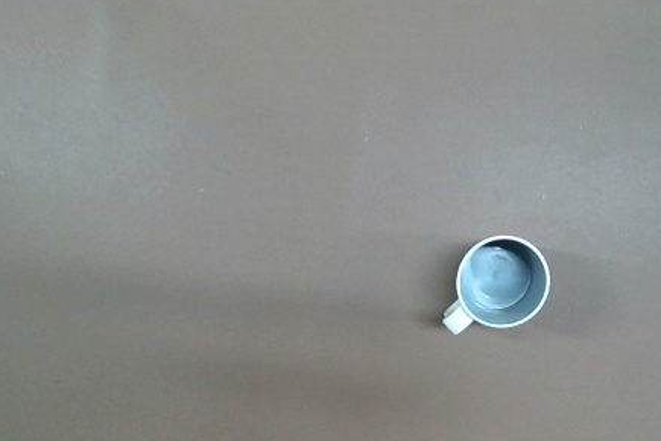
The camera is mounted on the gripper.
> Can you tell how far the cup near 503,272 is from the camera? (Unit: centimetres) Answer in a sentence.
The distance between the lens and the cup near 503,272 is 60.9 centimeters.
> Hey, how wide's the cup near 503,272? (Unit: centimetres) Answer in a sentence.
A grasp on the cup near 503,272 requires a jaw opening of about 9.3 centimeters.
